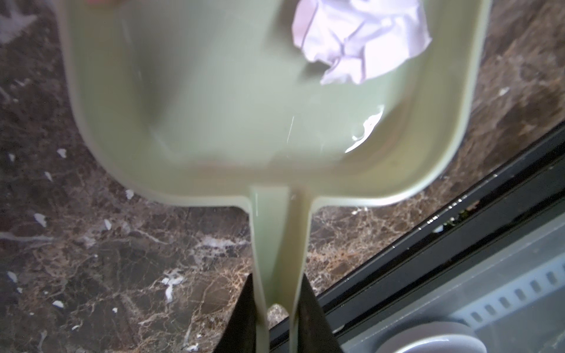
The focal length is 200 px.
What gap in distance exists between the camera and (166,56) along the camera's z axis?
0.078m

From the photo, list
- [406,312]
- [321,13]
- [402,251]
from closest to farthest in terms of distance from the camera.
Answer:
[321,13] < [402,251] < [406,312]

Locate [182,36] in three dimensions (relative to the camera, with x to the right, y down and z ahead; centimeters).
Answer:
(-3.6, -4.8, 7.6)

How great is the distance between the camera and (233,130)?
86 mm

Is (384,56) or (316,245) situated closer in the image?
(384,56)

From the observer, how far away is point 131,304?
141 millimetres

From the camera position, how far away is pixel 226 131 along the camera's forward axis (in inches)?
3.39

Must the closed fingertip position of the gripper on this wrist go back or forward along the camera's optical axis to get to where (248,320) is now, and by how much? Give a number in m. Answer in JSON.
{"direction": "back", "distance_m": 0.035}

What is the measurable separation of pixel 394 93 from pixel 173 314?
19.2 cm

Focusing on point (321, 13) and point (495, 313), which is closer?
point (321, 13)

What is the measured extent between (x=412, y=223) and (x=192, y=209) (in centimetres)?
13.3

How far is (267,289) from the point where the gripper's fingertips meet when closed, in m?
0.022

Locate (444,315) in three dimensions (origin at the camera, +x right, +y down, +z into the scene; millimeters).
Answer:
(131, 105, 155)

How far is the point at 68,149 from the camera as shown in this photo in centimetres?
9.6

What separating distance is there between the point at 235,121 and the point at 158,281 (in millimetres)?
118

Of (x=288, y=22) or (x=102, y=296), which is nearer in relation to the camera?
(x=288, y=22)

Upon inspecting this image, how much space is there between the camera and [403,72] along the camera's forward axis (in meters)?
0.081

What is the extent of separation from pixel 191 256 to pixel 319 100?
11.4 cm

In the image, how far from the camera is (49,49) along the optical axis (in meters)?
0.080

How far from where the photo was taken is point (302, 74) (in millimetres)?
81

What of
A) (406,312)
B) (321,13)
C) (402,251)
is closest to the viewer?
(321,13)

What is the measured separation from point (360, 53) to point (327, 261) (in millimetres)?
114

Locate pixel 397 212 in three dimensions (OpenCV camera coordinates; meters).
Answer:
(0.073, 0.023, 0.119)

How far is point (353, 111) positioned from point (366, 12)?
0.032m

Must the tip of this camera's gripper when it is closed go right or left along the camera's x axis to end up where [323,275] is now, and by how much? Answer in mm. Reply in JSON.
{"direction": "right", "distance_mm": 33}

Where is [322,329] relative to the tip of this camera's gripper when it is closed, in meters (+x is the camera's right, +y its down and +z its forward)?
(0.013, -0.010, -0.040)

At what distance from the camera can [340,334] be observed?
0.166 m
